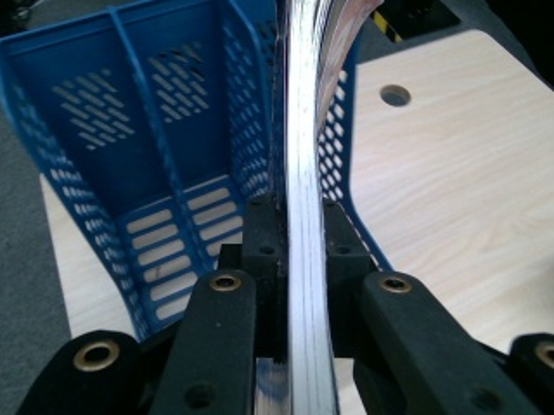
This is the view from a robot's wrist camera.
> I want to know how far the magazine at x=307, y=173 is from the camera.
8.0 centimetres.
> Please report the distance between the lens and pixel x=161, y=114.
38.4 centimetres.
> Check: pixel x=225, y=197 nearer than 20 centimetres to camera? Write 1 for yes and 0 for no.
0
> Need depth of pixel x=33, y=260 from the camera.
110.0 centimetres.
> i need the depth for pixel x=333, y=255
8.1 centimetres.
